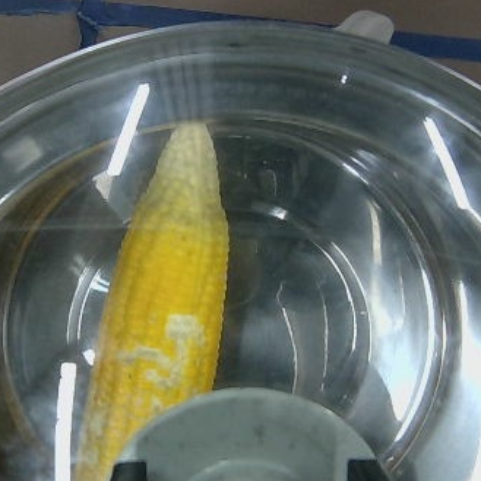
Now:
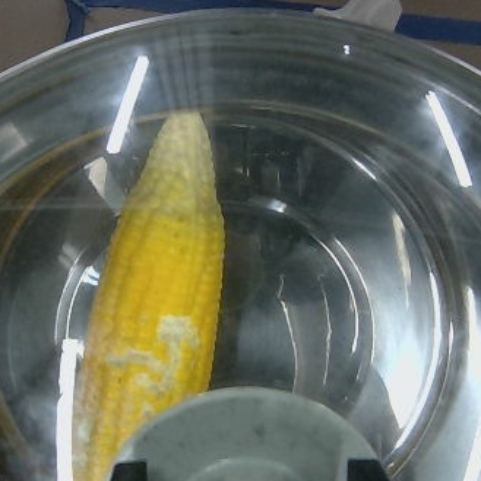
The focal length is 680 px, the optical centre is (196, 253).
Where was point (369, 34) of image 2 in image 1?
[362, 45]
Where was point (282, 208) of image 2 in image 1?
[283, 214]
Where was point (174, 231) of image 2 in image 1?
[182, 235]
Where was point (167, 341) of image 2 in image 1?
[175, 339]
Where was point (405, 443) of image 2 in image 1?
[402, 440]
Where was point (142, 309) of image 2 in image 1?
[151, 308]
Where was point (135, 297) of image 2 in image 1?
[145, 297]
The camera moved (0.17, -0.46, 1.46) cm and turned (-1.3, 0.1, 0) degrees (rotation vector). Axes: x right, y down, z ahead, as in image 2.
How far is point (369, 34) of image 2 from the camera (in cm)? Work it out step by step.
Same point in image 1: (362, 45)
Lens distortion: small
Without the rotation = (362, 45) rotated by (1.3, -0.1, 0) degrees = (362, 28)
Disparity in x = 362 − 369 = -7 px, too small to triangulate
Depth by eye ≈ 17.6 cm
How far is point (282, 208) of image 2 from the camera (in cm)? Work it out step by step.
Same point in image 1: (283, 214)
Lens distortion: small
Without the rotation = (283, 214) rotated by (1.3, -0.1, 0) degrees = (282, 199)
Disparity in y = 199 − 208 = -9 px, too small to triangulate
Depth by eye ≈ 28.0 cm
